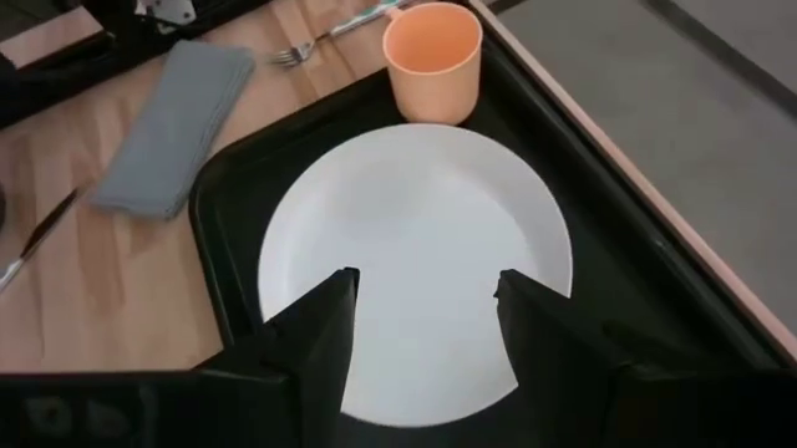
The white plate located at (411, 249) lies ahead of the gripper tips, along the gripper axis, by 238 mm.
For the fingertips to be even with the orange cup located at (433, 59), the arm must advance 331 mm.
To line up on the orange cup located at (433, 59), the camera view shows the gripper should go up.
